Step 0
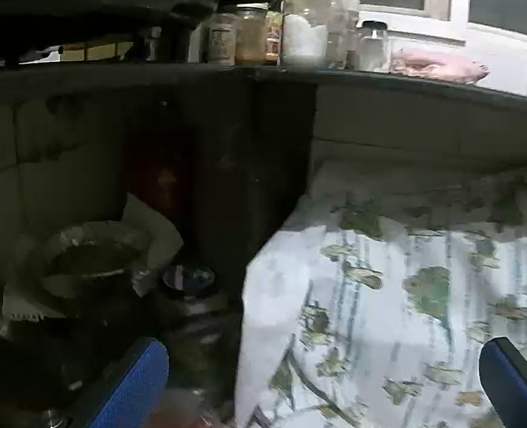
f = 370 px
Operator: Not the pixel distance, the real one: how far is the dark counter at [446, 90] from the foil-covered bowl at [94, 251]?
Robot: Measured in 3D, the distance from the dark counter at [446, 90] to the foil-covered bowl at [94, 251] is 0.598 m.
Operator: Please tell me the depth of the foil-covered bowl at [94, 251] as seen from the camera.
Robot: The camera is separated from the foil-covered bowl at [94, 251] by 0.622 m.
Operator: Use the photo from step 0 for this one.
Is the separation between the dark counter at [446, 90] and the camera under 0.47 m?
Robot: yep
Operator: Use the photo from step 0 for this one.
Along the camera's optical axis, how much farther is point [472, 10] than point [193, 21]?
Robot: Behind point [193, 21], at a greater camera distance, sits point [472, 10], by 0.351 m.
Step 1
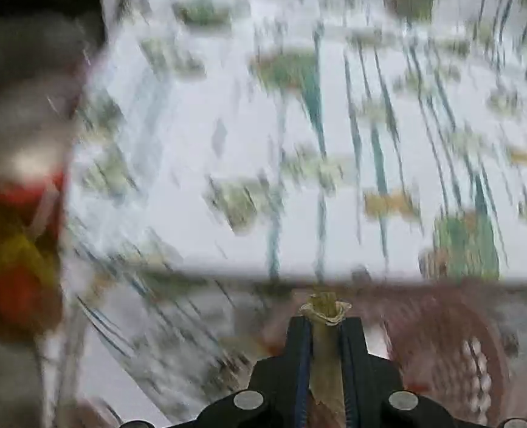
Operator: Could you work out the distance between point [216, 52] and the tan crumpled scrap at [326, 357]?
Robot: The Euclidean distance from point [216, 52] to the tan crumpled scrap at [326, 357] measures 0.321 m.
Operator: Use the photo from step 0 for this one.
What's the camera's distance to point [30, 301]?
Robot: Point [30, 301] is at a depth of 0.476 m.
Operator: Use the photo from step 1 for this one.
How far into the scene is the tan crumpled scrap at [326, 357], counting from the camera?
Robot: Along the camera's viewing axis, the tan crumpled scrap at [326, 357] is 0.112 m out.
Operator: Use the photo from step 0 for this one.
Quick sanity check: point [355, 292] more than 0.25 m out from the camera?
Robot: yep
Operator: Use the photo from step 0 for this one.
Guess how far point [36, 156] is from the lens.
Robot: The camera is separated from point [36, 156] by 0.619 m.
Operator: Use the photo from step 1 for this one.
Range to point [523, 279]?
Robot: The z-distance from the camera to point [523, 279] is 0.224 m.
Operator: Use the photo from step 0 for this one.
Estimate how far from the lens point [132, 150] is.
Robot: The camera is separated from point [132, 150] by 0.751 m.
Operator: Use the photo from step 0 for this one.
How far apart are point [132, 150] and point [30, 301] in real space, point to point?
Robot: The vector from point [132, 150] to point [30, 301] has a length of 0.385 m.
